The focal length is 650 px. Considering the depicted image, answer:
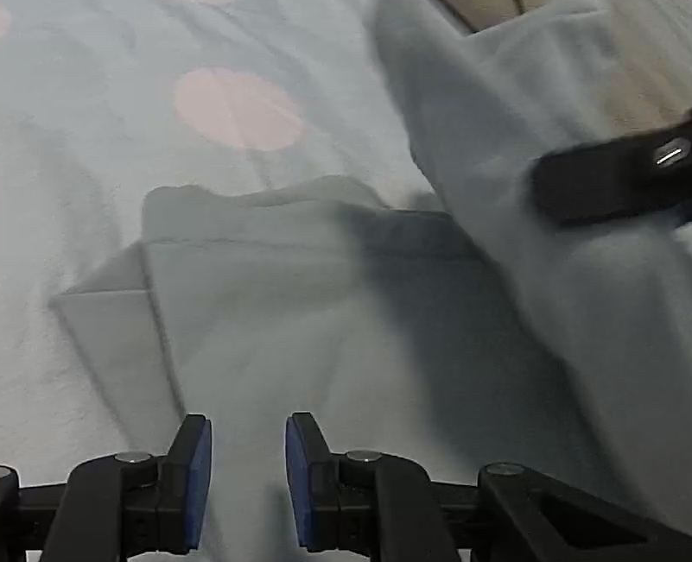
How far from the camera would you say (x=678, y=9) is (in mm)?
571

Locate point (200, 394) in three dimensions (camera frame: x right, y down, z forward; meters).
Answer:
(-0.048, 0.039, 0.211)

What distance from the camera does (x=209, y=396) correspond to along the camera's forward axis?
0.211 meters

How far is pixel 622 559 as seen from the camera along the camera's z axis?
0.222 ft

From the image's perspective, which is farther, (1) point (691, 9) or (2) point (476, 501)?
(1) point (691, 9)

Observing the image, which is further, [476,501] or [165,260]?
[165,260]

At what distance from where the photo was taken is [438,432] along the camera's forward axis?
0.742 ft

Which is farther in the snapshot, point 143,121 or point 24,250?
point 143,121

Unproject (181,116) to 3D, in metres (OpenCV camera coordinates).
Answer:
(-0.084, -0.086, 0.320)

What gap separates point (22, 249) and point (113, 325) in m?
0.055

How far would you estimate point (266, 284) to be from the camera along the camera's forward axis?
0.783 feet

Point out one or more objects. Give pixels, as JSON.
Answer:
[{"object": "grey garment", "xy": [338, 304]}]

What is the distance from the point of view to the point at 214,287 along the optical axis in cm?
23.4

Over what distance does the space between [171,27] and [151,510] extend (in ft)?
1.149

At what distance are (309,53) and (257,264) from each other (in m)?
0.210

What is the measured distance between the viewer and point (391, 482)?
0.095 metres

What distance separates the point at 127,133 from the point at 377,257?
142 mm

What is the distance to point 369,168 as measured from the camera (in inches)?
13.50
